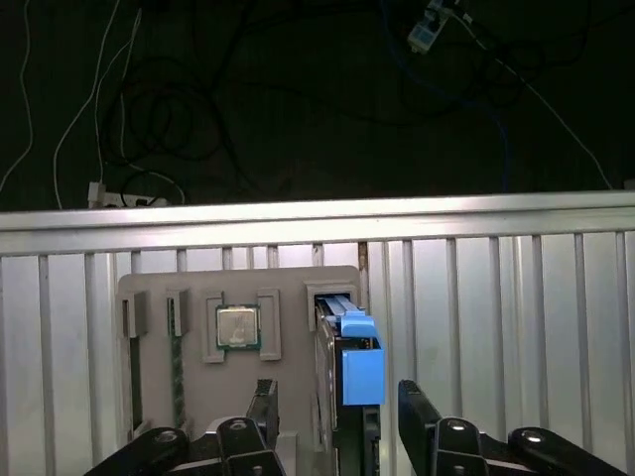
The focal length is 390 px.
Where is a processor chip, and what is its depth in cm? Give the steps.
Pixel: (236, 321)
Edges: (216, 327), (259, 327)
Size in the image = 259 - 216 = 43 px
Real size: about 3.5 cm
Distance from the camera = focal length * real size / size in the image = 390 * 3.5 / 43 = 31.7 cm
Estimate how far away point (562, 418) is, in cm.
35.3
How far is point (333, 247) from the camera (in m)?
0.347
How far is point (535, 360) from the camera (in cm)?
35.3
